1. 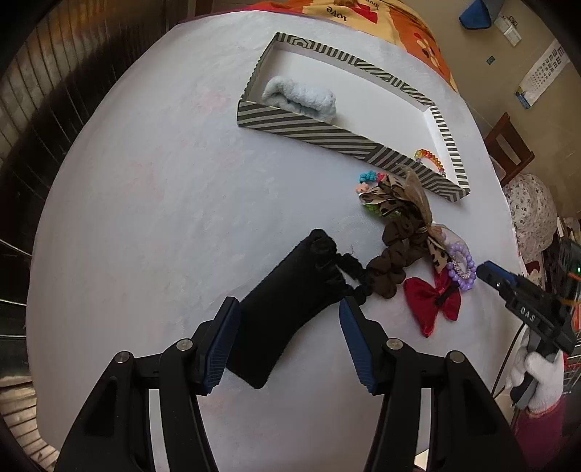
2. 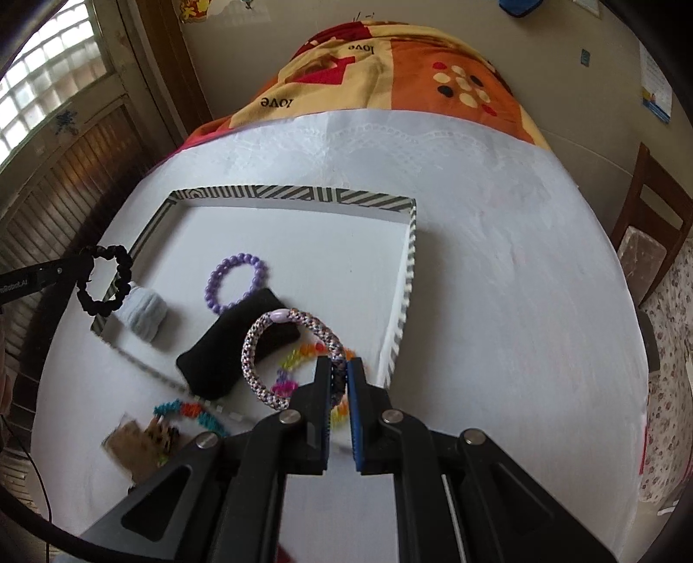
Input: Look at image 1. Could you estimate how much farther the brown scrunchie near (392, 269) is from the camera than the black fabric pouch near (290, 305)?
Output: 4.0 cm
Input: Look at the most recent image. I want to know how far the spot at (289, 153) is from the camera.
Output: 31.3 cm
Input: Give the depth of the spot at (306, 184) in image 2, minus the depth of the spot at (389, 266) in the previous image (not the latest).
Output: 12.3 cm
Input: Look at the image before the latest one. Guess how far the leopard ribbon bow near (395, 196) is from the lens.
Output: 16.4 cm
